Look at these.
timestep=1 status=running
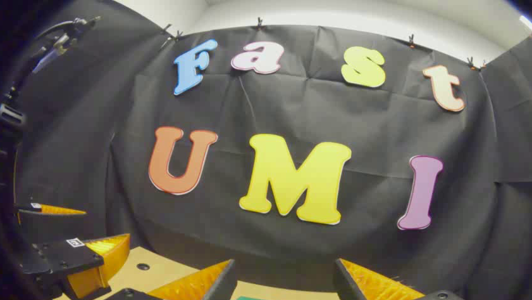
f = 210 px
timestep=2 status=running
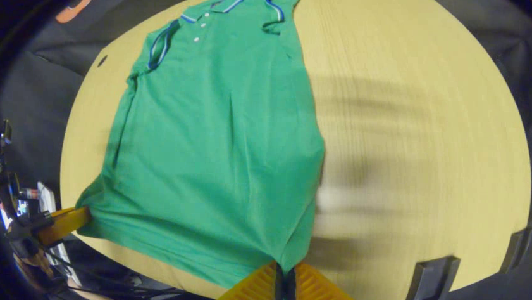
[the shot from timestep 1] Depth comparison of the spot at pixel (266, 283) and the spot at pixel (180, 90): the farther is the spot at pixel (180, 90).
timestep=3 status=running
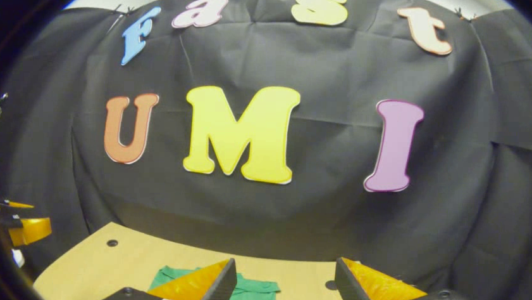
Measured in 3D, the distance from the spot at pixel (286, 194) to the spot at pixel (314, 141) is eight inches.
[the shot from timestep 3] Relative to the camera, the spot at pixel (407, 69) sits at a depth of nineteen inches.
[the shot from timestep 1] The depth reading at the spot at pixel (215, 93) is thirty-two inches.
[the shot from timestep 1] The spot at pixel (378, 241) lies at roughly twenty-two inches from the camera.
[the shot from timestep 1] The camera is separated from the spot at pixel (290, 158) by twenty-seven inches.
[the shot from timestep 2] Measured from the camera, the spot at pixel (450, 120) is six inches away.
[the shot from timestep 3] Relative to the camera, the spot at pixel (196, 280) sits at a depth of four inches.
